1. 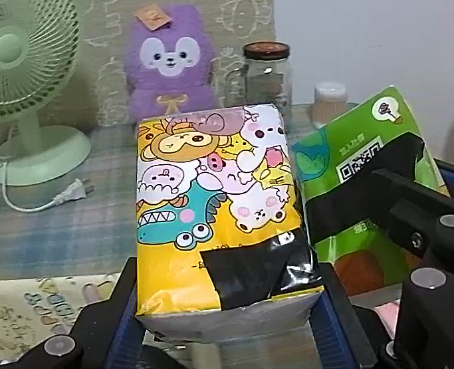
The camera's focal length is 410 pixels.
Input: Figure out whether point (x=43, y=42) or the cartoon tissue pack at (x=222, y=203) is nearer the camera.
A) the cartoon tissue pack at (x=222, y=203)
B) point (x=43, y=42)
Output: A)
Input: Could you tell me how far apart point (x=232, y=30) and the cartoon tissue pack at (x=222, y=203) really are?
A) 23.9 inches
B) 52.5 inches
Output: A)
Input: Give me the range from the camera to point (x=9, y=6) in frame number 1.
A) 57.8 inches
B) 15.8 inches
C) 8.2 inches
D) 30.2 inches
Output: B)
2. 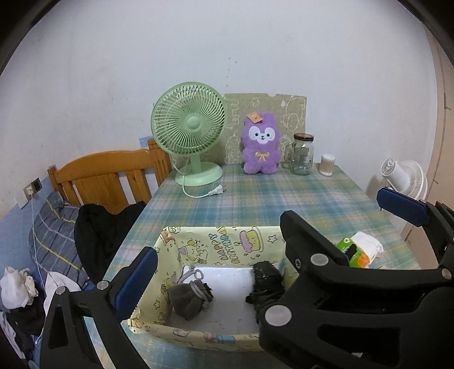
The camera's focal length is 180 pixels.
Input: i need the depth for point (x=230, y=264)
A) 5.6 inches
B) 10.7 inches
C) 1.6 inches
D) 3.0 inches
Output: B)
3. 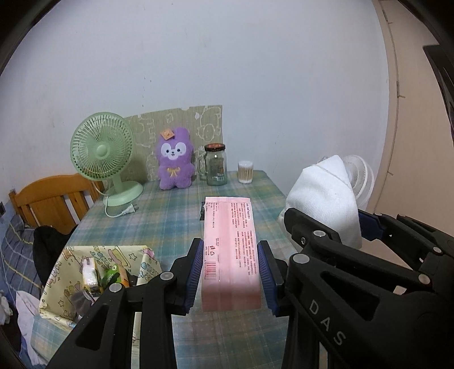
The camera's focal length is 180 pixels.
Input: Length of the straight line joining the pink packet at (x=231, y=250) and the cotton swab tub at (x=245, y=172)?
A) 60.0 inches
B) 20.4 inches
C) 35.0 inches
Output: B)
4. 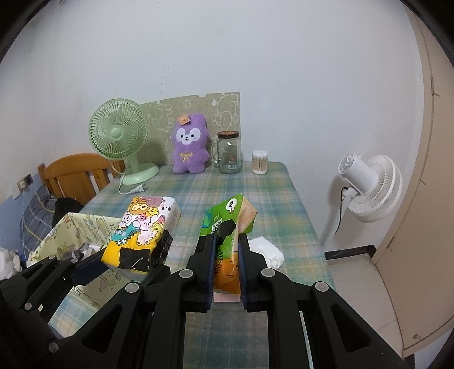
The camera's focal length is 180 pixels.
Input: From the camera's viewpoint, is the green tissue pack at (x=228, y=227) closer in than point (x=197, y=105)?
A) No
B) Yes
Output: B)
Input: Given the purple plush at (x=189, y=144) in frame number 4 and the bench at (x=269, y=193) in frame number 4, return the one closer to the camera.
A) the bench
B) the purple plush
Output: A)
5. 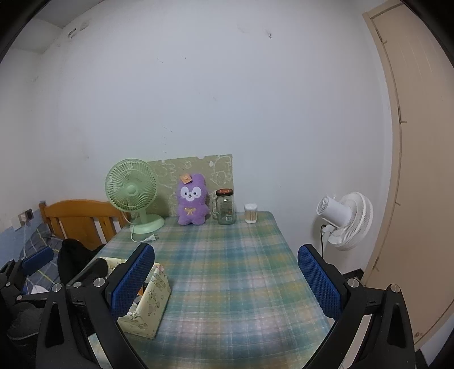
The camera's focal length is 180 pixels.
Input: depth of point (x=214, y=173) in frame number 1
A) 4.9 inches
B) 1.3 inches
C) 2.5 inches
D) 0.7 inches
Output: A)
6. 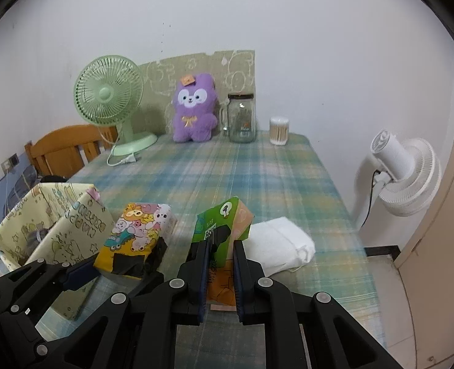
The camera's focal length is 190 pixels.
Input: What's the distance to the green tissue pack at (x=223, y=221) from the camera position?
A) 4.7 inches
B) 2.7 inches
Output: A)
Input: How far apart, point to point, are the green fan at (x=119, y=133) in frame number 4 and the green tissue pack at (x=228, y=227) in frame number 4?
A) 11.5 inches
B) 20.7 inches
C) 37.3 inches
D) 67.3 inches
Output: B)
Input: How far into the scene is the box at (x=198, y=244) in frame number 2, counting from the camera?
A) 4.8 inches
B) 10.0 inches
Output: B)
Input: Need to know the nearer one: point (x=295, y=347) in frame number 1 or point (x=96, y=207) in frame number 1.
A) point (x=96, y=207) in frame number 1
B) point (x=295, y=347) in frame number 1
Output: B)
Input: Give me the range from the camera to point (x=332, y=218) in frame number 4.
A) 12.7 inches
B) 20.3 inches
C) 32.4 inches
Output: C)
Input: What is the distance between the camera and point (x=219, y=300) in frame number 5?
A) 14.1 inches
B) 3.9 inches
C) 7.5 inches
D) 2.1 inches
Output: A)
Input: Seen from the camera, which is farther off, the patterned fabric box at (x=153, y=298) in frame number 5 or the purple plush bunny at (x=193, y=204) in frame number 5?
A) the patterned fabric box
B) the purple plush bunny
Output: B)
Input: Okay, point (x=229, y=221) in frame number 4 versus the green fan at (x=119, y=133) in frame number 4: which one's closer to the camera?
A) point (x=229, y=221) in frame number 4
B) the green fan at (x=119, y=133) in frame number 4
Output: A)
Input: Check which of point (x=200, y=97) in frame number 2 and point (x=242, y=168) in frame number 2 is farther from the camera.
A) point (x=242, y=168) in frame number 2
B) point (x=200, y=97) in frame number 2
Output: A)
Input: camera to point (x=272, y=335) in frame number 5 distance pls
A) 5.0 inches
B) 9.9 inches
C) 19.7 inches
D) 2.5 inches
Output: B)
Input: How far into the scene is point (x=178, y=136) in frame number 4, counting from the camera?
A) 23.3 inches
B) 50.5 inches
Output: A)
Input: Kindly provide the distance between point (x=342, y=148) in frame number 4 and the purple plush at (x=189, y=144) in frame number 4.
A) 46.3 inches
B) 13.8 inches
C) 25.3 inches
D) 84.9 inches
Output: C)
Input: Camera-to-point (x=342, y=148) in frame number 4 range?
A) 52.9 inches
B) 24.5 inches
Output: B)
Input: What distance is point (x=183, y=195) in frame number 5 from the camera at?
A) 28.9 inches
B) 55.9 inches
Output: A)
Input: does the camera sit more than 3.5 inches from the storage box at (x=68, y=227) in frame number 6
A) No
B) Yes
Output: B)
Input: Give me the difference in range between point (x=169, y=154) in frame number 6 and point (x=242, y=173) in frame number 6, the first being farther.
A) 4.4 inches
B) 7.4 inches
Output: A)
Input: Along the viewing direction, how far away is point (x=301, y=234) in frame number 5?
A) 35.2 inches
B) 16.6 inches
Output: A)
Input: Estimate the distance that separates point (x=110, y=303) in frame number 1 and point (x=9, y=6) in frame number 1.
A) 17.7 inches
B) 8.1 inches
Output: A)
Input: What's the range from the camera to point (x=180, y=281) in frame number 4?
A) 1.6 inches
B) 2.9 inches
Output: B)
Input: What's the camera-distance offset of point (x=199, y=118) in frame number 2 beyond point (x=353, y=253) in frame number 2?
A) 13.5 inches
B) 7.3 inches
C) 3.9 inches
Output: B)
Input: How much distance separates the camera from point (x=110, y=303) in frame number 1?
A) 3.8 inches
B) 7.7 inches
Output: A)
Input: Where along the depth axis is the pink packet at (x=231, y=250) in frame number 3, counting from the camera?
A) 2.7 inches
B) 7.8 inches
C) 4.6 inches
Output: C)
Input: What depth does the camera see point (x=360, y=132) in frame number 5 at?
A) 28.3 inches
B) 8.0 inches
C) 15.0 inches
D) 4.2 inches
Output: A)
